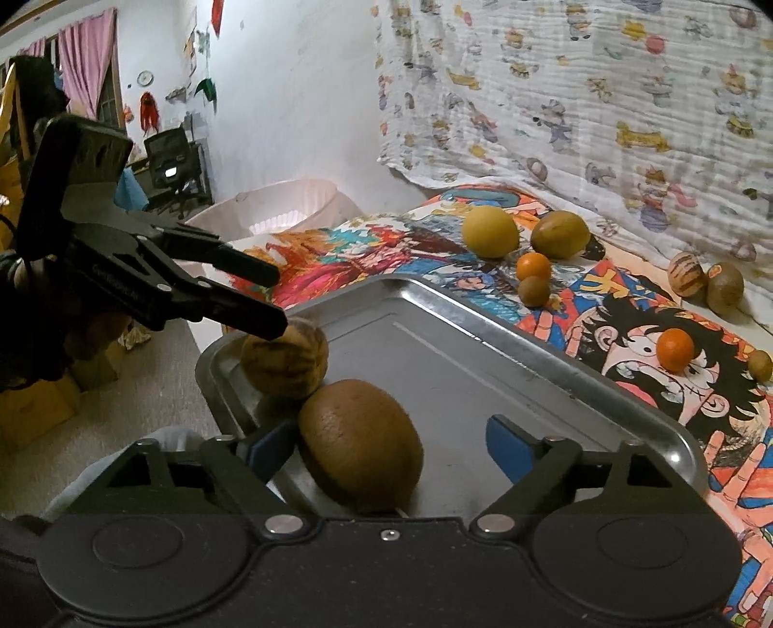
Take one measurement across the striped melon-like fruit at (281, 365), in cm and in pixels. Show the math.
Physical size: about 5.4 cm
Opposite edges: (246, 379), (328, 347)
Size in pixels = sqrt((328 - 246)^2 + (379 - 347)^2) = 88 px
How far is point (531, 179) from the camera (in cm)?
47.5
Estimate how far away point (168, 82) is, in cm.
298.4
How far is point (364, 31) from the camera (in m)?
0.614
